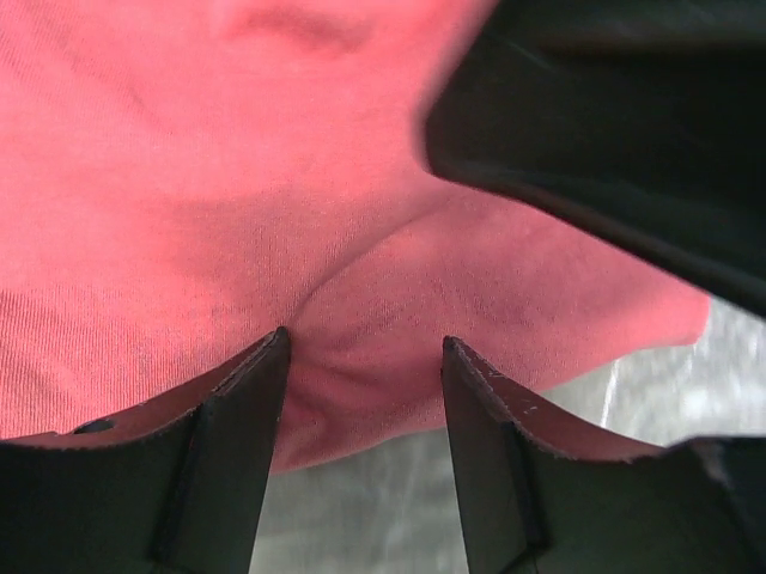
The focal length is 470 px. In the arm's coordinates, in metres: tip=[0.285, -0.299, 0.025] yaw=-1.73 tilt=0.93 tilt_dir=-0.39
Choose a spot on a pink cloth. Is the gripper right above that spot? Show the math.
Pink cloth: at (213, 179)
Going straight down, the gripper lands at: (362, 345)
Error right in the image ≈ -0.045 m
Error up in the image ≈ 0.049 m
Image right, in the arm's axes = (cos(yaw), sin(yaw)) = (cos(-1.73), sin(-1.73)) = (-0.159, -0.987)
Image up, in the arm's axes = (-sin(yaw), cos(yaw)) = (0.987, -0.159)
Move = error right × image right + error up × image up = -0.045 × (-0.159, -0.987) + 0.049 × (0.987, -0.159) = (0.056, 0.037) m
Target = tip + move = (0.285, -0.299) + (0.056, 0.037) = (0.341, -0.262) m
Length of the move = √(0.056² + 0.037²) = 0.067 m
Lined up (within 0.02 m)? 0.067 ≥ 0.02, so no
